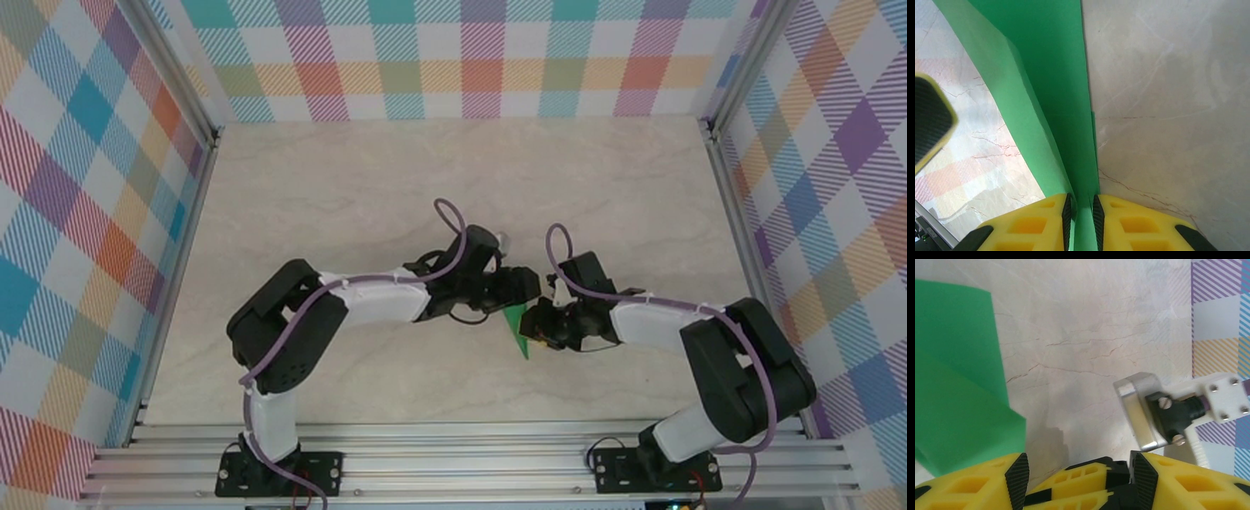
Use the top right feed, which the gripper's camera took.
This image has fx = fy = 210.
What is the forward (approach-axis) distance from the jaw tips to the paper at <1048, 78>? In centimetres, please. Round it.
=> 2
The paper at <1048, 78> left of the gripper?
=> Yes
